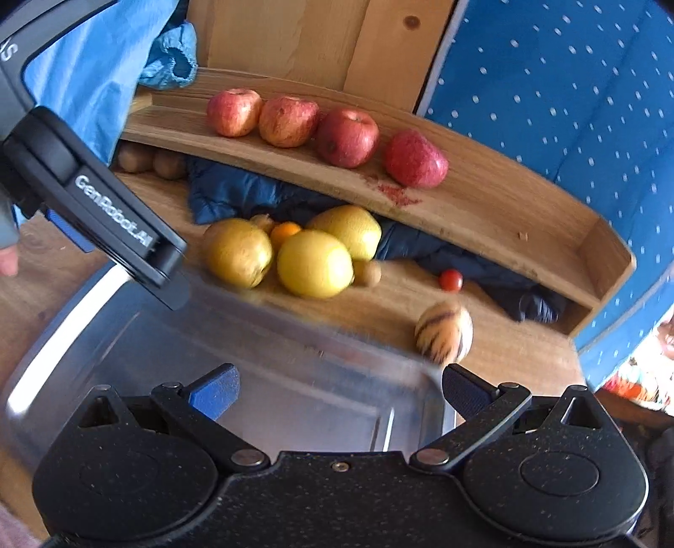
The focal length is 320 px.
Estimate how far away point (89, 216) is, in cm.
7.7
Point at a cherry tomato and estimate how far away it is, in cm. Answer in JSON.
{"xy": [450, 280], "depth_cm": 32.0}
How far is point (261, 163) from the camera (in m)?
0.29
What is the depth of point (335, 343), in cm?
23.3
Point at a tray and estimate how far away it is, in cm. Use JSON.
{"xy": [295, 379], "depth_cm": 21.4}
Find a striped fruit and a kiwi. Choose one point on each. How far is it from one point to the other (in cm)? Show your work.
Striped fruit: at (444, 333), depth ≈ 23.2 cm
Kiwi: at (367, 272), depth ≈ 28.6 cm
Offset in the image plane ≈ 7.4 cm
Depth offset = 28.6 - 23.2 = 5.4 cm
Total distance = sqrt(offset in the image plane^2 + depth offset^2) = sqrt(7.4^2 + 5.4^2) = 9.2 cm
